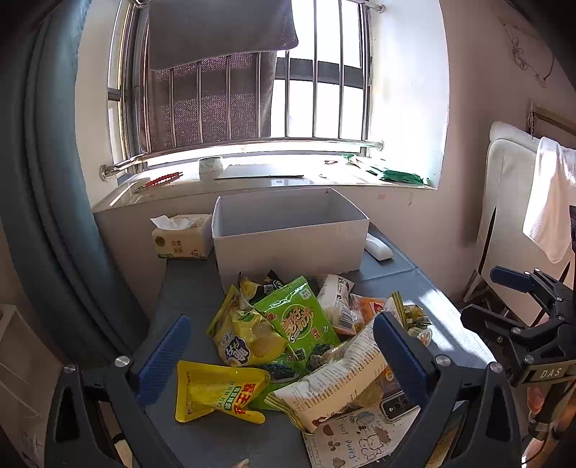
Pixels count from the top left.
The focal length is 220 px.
### camera to the surface at (339, 267) distance pls
(in m)
0.437

### Please tell me the depth of the surface at (342, 433) as seen from the camera. (in m)
0.180

### camera to the surface at (185, 252) longer than camera to the surface at (320, 162)?
no

### Work out how far the surface at (159, 342) is from the surface at (342, 433). (in m)
0.230

### Give me the range from the camera to the surface at (159, 342). (in m)
0.078

### How far away from the viewer does the surface at (147, 205) sit (m)?
0.509

### How far does the surface at (278, 85) lie from the point of view of this shot (m)?
0.778

